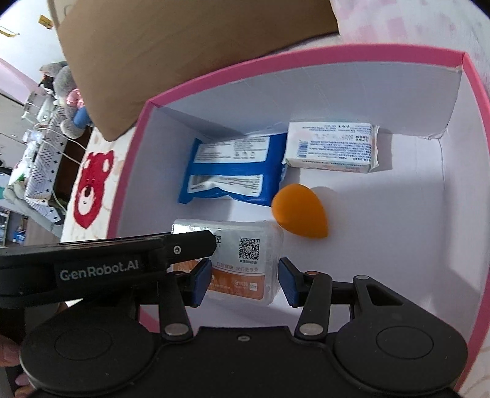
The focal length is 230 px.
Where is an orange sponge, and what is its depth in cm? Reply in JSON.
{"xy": [298, 210], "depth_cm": 18.1}
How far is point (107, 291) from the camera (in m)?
0.075
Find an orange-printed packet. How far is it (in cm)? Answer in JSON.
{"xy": [245, 257], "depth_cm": 13.6}
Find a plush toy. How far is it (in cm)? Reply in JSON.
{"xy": [67, 91], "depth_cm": 68.5}
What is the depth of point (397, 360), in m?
0.037
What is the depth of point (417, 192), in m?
0.152
